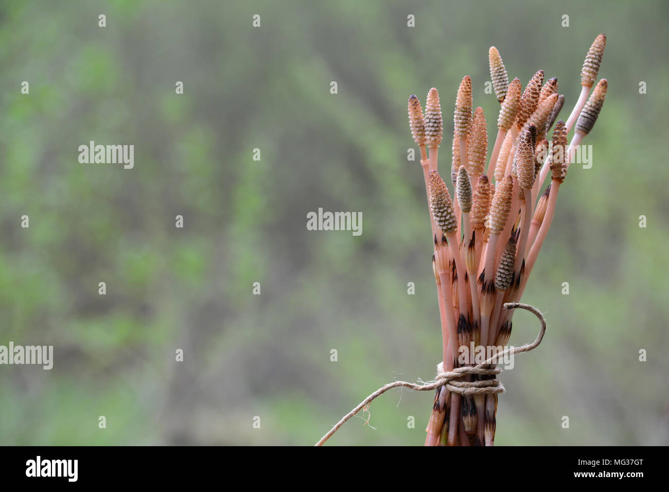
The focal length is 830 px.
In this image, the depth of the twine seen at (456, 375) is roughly 388 mm.
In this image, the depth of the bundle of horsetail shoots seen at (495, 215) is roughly 369 mm.
